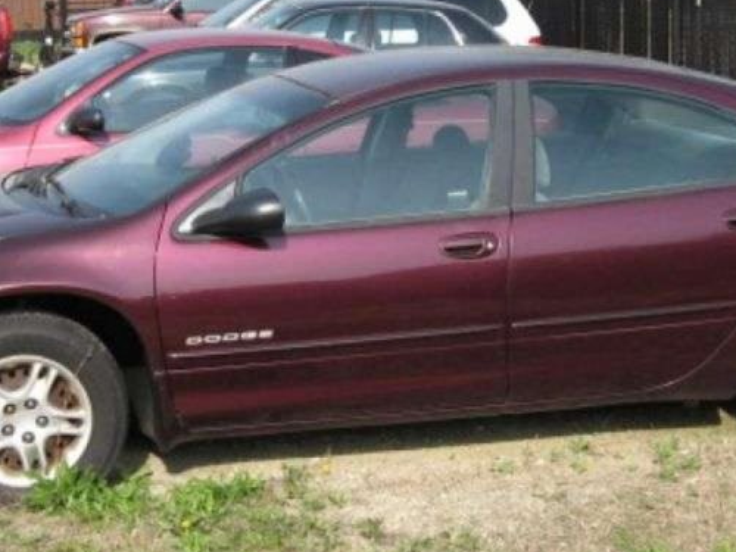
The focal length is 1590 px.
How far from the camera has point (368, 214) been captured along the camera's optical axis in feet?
18.1

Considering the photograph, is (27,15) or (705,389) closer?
(705,389)

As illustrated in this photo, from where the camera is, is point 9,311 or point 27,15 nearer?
point 9,311

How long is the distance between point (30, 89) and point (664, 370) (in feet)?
14.2

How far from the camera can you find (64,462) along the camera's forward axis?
5.35 m

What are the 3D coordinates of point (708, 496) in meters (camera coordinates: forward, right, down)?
(5.45, 1.17, 0.75)

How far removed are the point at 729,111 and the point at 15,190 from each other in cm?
273

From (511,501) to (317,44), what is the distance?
450cm

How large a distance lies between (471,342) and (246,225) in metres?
0.89

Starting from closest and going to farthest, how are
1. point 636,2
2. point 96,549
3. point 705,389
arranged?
point 96,549 → point 705,389 → point 636,2

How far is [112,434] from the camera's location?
212 inches

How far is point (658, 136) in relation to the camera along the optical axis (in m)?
5.86

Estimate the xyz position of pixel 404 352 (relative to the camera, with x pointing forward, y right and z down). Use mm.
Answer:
(5474, 124, 263)

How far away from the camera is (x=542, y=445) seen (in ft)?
19.6

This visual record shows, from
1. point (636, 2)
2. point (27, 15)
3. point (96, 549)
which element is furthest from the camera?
point (27, 15)

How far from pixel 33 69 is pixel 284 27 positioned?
527 inches

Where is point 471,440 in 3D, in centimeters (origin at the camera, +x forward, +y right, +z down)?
(603, 39, 62)

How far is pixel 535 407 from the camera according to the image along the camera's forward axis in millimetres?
5718

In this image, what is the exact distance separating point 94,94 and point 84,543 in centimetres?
373

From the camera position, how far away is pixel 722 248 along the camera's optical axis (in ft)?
18.8

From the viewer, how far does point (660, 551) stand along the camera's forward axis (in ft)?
16.1

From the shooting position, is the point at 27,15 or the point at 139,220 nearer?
the point at 139,220

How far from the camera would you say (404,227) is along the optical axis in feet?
18.0
